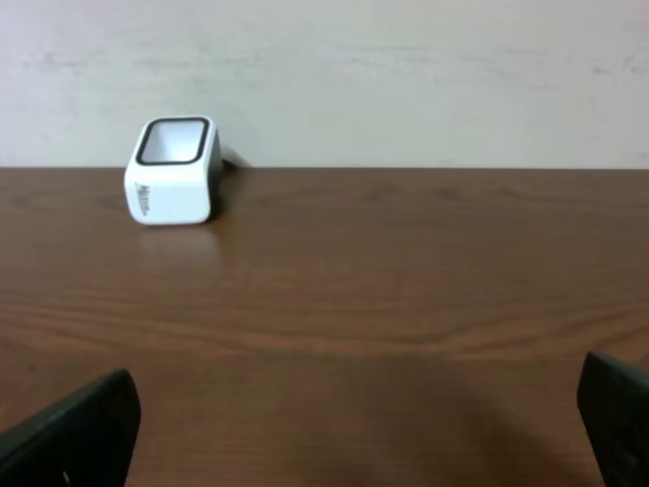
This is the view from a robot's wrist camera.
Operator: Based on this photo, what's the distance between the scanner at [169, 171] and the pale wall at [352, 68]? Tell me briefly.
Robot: ~25.4 centimetres
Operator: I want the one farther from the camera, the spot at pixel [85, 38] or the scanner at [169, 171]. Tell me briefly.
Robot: The farther one is the spot at pixel [85, 38].
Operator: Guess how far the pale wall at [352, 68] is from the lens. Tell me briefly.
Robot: The pale wall at [352, 68] sits about 54.1 centimetres away.
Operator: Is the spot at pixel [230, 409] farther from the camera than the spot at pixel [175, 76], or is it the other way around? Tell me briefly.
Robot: the spot at pixel [175, 76]
